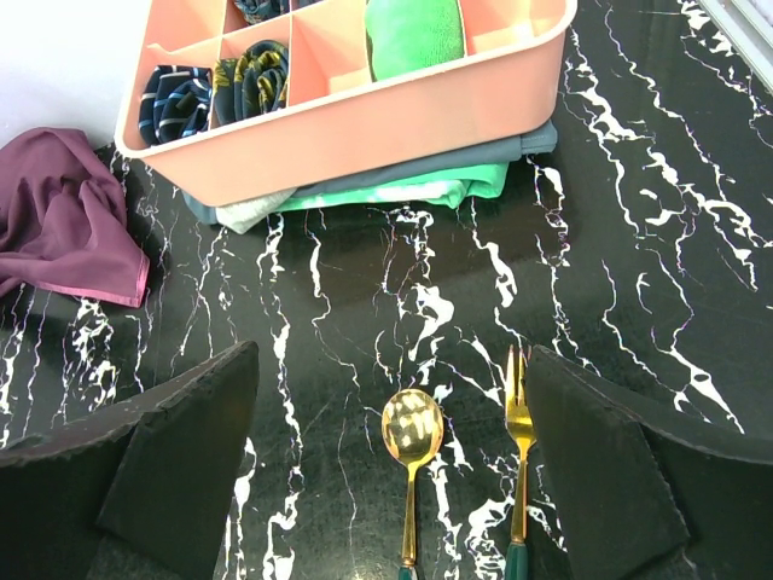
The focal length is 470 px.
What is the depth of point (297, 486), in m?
0.32
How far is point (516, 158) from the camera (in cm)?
34.0
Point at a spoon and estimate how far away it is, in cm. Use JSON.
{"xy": [412, 419], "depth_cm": 28.3}
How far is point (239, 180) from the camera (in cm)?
34.7
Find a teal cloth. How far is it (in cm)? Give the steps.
Position in the image: (414, 35)
Edges: (370, 41), (462, 28)
Apparent size = √((462 − 370)² + (41 − 28)²) = 93 px
Actual size ≈ 5.9 cm
Depth = focal length × actual size ÷ apparent size = 470 × 5.9 ÷ 93 = 29.8 cm
